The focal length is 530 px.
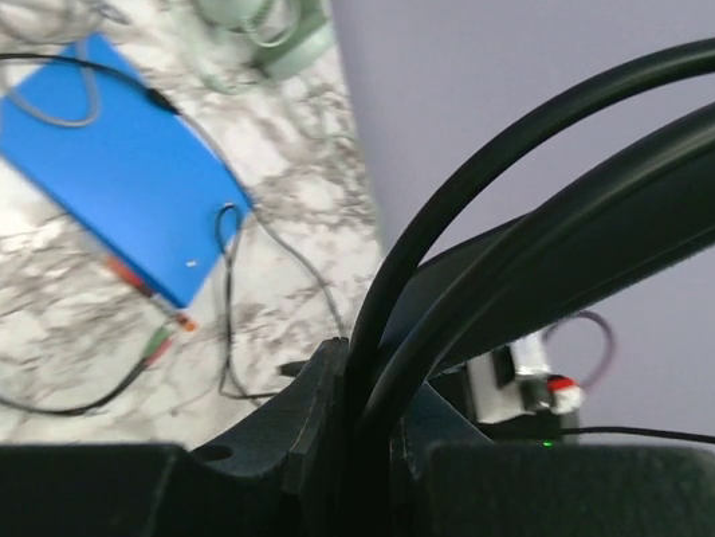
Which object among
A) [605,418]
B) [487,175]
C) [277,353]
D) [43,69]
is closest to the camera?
[487,175]

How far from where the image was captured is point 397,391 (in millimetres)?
91

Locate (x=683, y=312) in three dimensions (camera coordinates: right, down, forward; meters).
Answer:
(0.449, 0.060, 0.690)

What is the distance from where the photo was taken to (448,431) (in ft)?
0.26

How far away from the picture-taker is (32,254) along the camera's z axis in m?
0.44

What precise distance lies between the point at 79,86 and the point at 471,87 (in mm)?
538

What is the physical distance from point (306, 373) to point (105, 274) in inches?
17.30

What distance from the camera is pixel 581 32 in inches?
27.83

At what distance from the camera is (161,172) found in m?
0.54

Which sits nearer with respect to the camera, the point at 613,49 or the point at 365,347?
the point at 365,347

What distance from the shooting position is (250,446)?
2.91 inches

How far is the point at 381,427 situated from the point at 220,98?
0.62m

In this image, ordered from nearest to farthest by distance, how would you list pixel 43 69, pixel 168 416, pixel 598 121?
pixel 43 69
pixel 168 416
pixel 598 121

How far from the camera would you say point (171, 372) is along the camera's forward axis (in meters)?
0.53

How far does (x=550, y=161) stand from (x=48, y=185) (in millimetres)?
627

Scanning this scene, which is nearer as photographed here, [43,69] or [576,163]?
[43,69]

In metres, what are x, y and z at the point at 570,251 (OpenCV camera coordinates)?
(0.044, -0.003, 0.106)

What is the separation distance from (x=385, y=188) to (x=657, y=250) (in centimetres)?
81.8

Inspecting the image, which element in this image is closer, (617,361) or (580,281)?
(580,281)

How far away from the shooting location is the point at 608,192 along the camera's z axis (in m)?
0.08

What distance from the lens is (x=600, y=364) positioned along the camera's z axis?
0.76 metres

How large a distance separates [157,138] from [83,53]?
0.309 ft

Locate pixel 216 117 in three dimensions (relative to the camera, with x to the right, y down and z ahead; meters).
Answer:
(-0.163, -0.176, 0.628)
